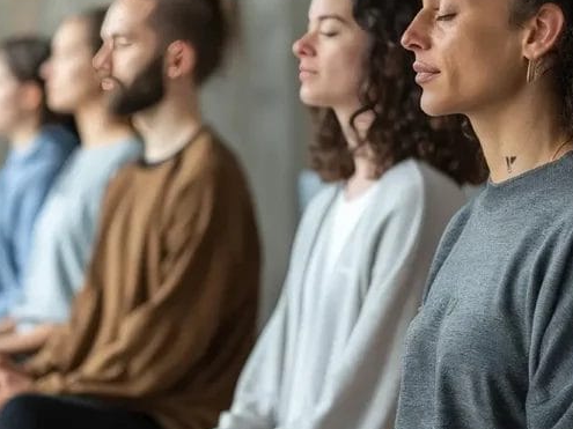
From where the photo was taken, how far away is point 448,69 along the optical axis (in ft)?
5.42

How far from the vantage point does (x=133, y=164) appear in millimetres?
2860

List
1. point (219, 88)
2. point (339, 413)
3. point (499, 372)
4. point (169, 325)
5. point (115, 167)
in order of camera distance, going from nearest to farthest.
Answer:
1. point (499, 372)
2. point (339, 413)
3. point (169, 325)
4. point (115, 167)
5. point (219, 88)

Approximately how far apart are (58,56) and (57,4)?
2.75m

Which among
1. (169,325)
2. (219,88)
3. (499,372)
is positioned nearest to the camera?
(499,372)

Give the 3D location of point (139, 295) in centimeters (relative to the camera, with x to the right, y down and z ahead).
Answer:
(-24, 13, 277)

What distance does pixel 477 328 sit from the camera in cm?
157

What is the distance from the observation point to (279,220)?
20.5ft

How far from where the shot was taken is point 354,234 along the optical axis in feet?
7.31

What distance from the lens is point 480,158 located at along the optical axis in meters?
2.03

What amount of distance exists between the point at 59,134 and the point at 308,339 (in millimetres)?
1766

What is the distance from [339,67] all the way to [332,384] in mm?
424

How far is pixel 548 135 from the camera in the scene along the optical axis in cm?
165

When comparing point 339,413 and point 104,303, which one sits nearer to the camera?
point 339,413

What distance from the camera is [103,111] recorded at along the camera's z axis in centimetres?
341

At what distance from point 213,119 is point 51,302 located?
118 inches

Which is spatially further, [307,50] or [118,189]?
[118,189]

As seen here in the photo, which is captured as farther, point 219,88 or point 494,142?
point 219,88

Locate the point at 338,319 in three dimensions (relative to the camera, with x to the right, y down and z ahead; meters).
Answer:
(0.07, 0.14, 2.24)

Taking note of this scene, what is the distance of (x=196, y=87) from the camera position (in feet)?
8.74

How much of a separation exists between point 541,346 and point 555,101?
0.27m

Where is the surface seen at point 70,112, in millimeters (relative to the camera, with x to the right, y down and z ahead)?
(-512, -241, 3974)

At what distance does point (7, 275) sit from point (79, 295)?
1009 mm
